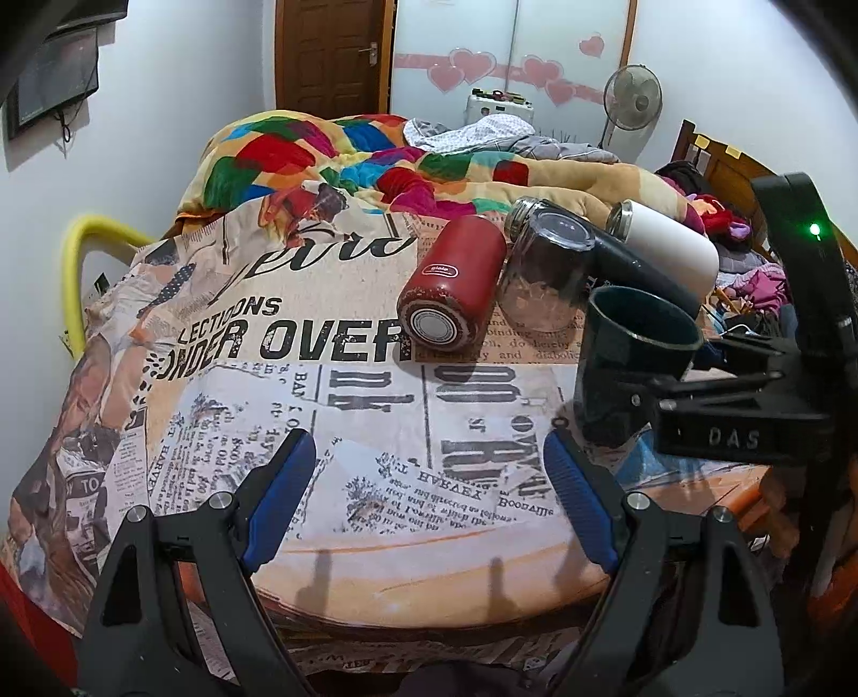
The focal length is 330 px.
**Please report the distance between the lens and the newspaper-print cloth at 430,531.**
6.2 inches

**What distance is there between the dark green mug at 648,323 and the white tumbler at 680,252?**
7.0 inches

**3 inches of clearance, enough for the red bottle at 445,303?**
yes

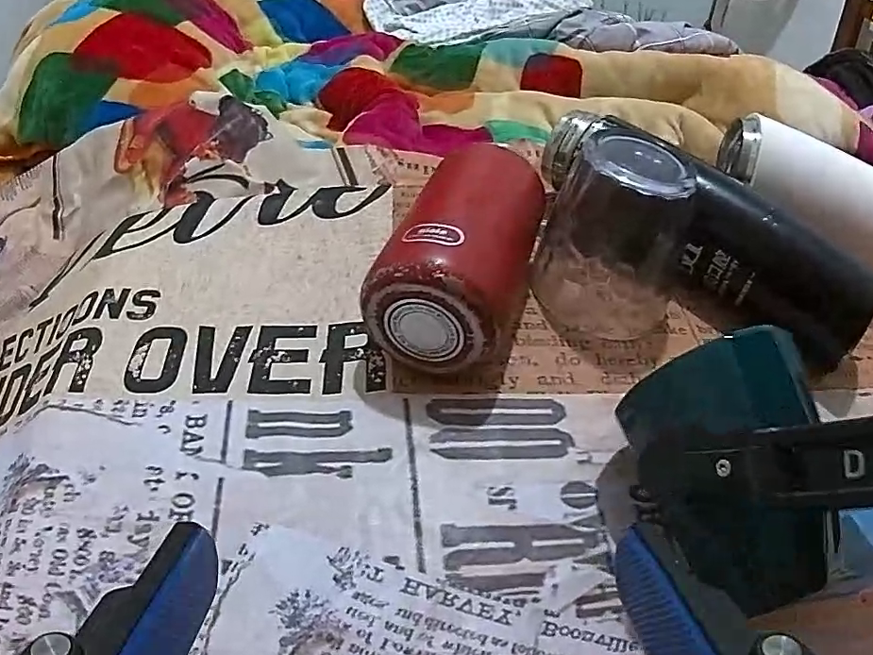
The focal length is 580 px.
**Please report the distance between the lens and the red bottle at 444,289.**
7.9 inches

